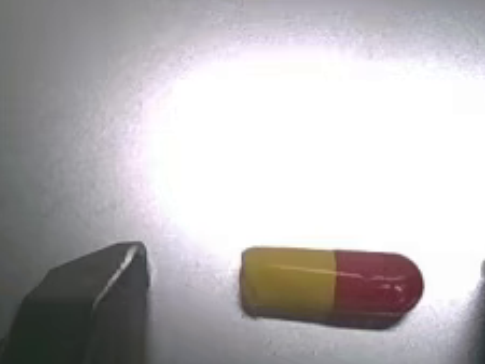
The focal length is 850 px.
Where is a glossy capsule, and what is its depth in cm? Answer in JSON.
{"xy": [354, 289], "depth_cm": 9.9}
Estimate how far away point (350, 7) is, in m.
0.114
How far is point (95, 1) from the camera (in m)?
0.115
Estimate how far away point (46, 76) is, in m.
0.112
